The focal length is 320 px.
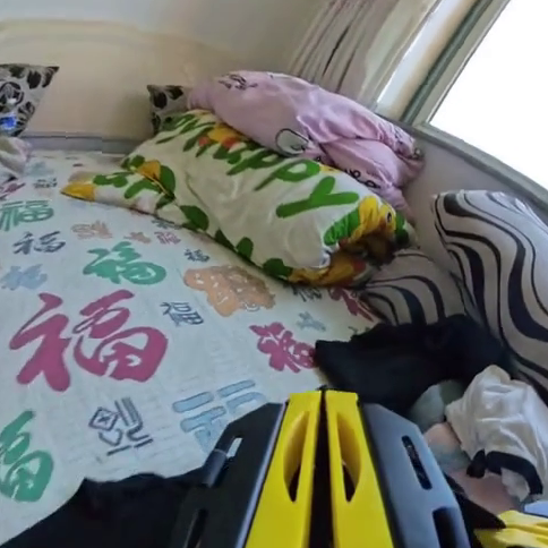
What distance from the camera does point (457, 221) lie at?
2.203ft

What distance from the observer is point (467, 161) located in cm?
97.4

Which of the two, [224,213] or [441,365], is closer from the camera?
[441,365]

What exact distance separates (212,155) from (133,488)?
0.881 m

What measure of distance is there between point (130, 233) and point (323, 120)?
1.817 feet

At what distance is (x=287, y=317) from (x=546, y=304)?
49.0cm

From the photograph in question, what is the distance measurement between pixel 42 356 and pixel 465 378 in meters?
0.633

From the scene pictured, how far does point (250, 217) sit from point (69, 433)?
1.986 ft

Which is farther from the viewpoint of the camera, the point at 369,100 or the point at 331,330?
the point at 369,100

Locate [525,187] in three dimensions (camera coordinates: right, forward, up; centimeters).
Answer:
(77.3, 83.8, 34.9)

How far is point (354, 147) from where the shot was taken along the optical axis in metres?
0.889

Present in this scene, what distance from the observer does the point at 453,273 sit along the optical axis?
29.77 inches

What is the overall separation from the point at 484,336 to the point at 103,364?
60.5 cm

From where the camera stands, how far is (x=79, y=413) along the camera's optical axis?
0.287 m

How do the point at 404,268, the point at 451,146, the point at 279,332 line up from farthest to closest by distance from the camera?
the point at 451,146 > the point at 404,268 > the point at 279,332

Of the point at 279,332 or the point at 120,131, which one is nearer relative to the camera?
the point at 279,332

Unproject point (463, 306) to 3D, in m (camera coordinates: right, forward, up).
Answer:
(0.443, 0.671, -0.052)

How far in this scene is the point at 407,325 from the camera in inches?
24.14

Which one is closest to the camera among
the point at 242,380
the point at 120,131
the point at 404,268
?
the point at 242,380

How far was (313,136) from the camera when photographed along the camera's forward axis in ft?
2.740

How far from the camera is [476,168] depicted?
94.6 cm

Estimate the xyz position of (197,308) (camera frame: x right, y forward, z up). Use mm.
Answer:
(-130, 540, -54)

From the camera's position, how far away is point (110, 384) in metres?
0.336
